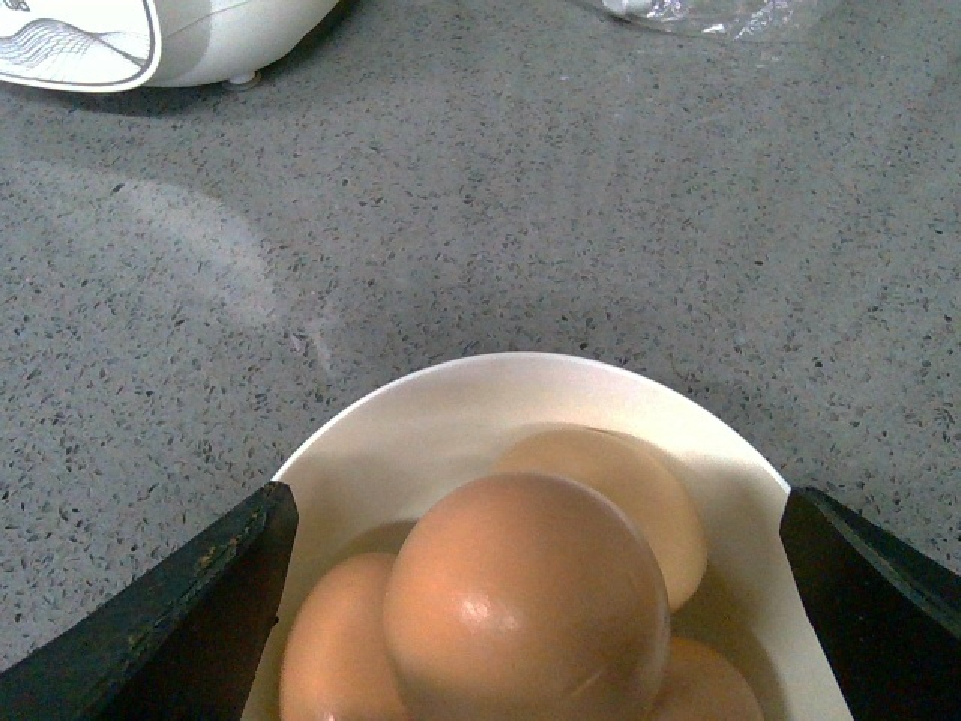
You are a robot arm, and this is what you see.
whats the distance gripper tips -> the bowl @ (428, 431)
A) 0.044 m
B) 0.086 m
A) 0.044 m

